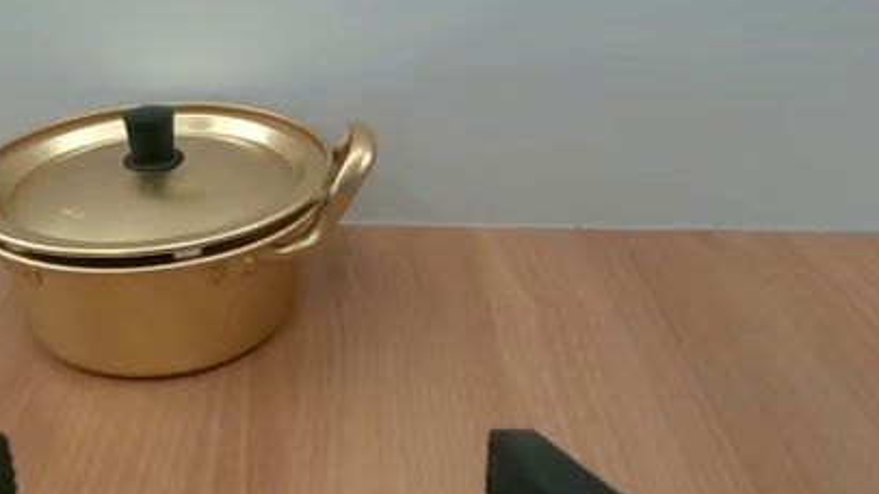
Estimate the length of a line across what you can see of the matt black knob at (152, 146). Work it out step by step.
Real span ≈ 3.0 cm
Opposite edges: (152, 107), (152, 174)
Span in the image = 174 - 107 = 67 px
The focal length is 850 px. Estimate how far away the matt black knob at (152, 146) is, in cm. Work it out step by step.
Distance = focal length · real span / span in the image = 850 · 3.0 / 67 = 38.1 cm
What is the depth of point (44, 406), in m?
0.36
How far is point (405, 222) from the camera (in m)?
0.50
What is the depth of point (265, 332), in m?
0.38
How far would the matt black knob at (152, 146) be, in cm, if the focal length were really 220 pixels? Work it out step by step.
Distance = focal length · real span / span in the image = 220 · 3.0 / 67 = 9.9 cm
